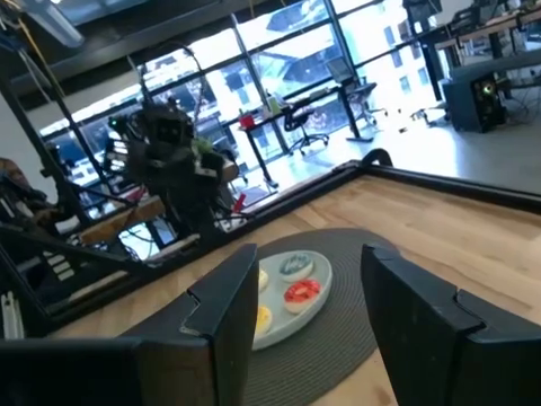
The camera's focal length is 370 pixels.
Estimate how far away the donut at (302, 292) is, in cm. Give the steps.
Real size ≈ 4.8 cm
Edges: (286, 309), (315, 280)
Apparent size = √((315 − 286)² + (309 − 280)²) = 41 px
Distance from the camera = focal length × real size ÷ apparent size = 370 × 4.8 ÷ 41 = 43.3 cm
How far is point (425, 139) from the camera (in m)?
3.618
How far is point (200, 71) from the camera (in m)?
4.074
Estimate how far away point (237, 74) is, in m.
4.290
